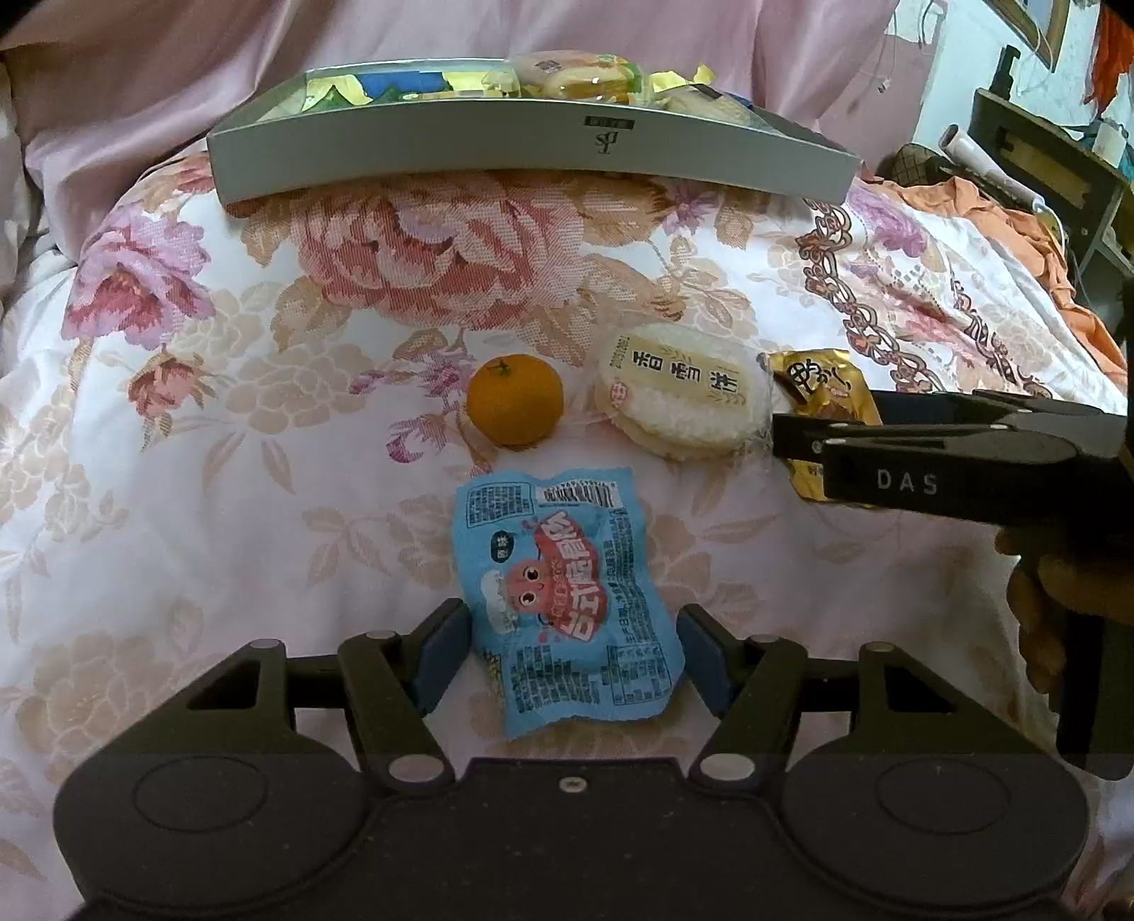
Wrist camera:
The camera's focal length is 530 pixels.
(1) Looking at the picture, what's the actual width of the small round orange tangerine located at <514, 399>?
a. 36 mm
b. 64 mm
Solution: a
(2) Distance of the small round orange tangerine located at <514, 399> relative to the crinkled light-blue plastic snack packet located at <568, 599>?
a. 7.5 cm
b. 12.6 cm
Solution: a
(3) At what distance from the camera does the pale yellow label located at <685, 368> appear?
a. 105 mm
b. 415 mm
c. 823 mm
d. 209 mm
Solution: d
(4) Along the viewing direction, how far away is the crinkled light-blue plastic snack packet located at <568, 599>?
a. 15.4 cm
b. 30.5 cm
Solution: a
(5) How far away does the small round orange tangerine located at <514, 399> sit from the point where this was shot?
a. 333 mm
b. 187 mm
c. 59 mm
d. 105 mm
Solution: b
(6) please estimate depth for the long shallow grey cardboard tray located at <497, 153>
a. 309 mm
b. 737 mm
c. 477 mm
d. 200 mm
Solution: d
